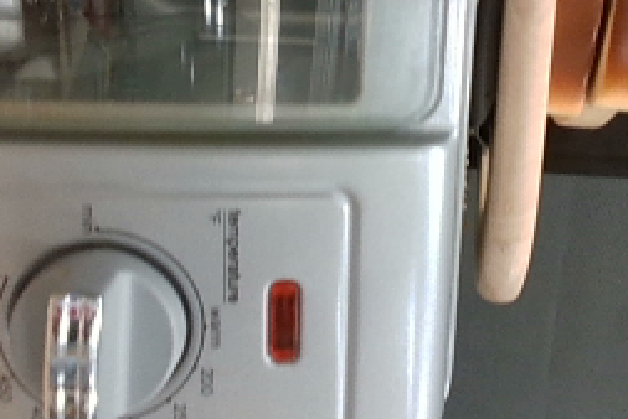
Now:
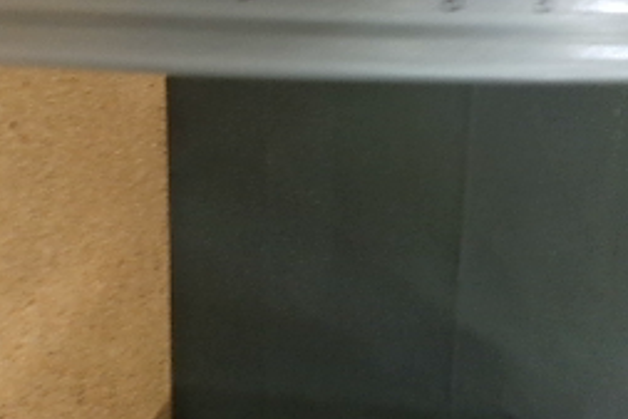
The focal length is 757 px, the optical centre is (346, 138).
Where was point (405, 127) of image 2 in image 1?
hidden
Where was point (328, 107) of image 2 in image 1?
hidden
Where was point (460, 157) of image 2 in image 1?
hidden
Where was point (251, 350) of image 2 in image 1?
out of view
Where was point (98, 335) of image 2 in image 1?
out of view
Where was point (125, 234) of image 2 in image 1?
hidden
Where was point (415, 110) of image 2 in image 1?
hidden
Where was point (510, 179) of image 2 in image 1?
hidden
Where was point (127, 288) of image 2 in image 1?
hidden
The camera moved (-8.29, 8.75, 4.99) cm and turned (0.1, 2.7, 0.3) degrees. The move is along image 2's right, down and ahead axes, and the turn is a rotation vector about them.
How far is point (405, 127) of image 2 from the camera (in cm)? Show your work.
In image 1: hidden, so can't triangulate
Depth: about 46.8 cm
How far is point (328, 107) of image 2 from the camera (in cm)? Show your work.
In image 1: hidden, so can't triangulate
Depth: about 47.3 cm
